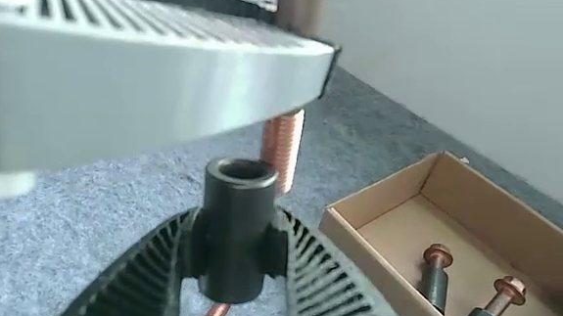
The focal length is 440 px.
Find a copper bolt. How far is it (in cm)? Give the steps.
Location: (511, 290)
Opposite edges: (501, 315), (515, 278)
Size in pixels = sqrt((515 - 501)^2 + (315 - 278)^2) = 40 px
Physical size ≈ 2.6 cm
Depth = focal length * physical size / size in pixels = 440 * 2.6 / 40 = 28.6 cm
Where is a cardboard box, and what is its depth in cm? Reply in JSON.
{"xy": [436, 202], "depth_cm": 39.2}
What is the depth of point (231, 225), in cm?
10.5
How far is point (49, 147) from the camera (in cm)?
6.2
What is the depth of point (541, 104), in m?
0.43
